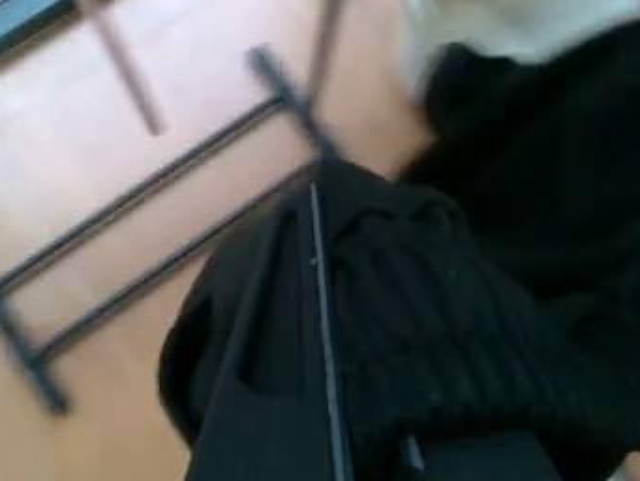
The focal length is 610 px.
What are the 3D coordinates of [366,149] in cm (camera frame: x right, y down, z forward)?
(9.8, -19.1, 129.3)

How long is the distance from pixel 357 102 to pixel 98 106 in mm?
525

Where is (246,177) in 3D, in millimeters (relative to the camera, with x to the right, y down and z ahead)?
(-147, -128, 1240)

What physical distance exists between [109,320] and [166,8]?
0.634 metres

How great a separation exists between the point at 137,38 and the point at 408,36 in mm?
539

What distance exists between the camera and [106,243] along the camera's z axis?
1.185 meters

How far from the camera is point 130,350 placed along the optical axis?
1175 millimetres

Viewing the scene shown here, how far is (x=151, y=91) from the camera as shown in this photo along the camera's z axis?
1.242m

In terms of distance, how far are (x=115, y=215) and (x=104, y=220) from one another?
0.024 m

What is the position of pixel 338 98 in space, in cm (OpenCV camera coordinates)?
(3.9, -29.7, 129.0)

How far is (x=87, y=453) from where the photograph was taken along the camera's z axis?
1131 mm

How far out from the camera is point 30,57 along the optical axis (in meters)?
1.176

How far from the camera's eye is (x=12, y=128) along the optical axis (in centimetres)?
115.5

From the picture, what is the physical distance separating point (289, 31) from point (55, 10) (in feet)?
1.519

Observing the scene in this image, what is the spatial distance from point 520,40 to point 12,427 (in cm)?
126.4

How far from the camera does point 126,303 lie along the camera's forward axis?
1184 millimetres

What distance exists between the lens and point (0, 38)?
1.131 meters

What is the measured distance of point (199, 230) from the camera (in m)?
1.215
